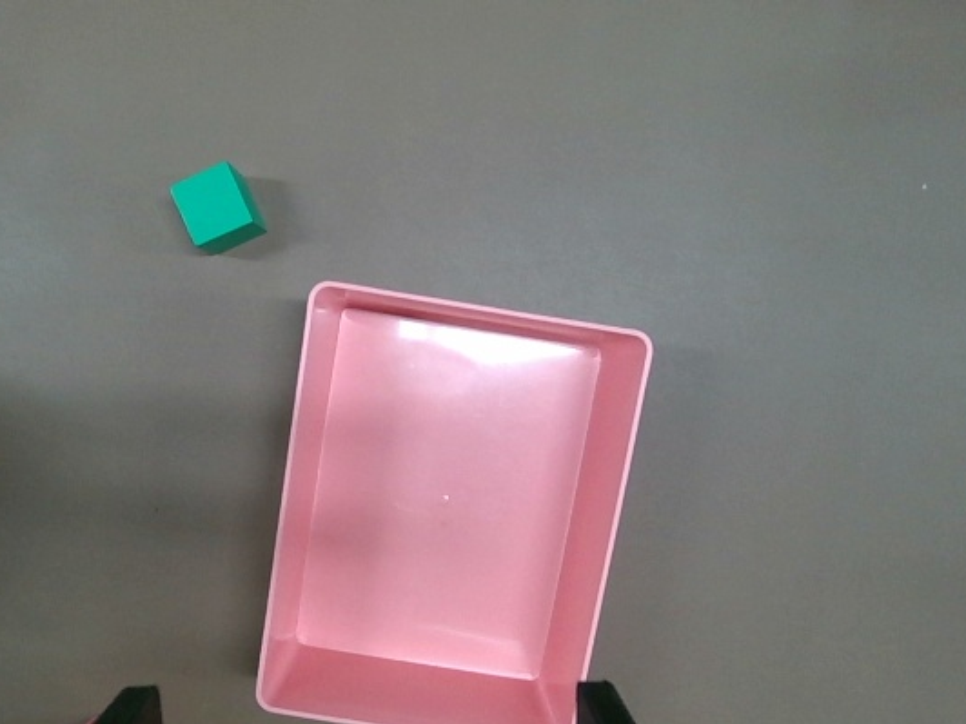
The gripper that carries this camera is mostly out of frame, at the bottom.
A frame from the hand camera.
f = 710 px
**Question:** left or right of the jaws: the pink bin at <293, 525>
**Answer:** left

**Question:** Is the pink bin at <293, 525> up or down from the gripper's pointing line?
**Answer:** The gripper should go down.

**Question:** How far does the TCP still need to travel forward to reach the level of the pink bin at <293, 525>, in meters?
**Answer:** Around 0.380 m to go.

